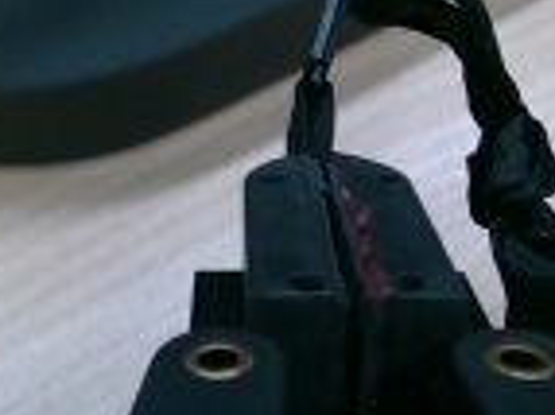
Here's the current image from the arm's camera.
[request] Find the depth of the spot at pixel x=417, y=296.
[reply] Around 0.081 metres.
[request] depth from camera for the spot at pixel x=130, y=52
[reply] 0.215 metres or so.
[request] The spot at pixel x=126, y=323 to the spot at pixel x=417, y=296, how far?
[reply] The distance is about 0.107 metres.
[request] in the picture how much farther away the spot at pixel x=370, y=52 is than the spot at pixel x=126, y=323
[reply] By about 0.042 metres.
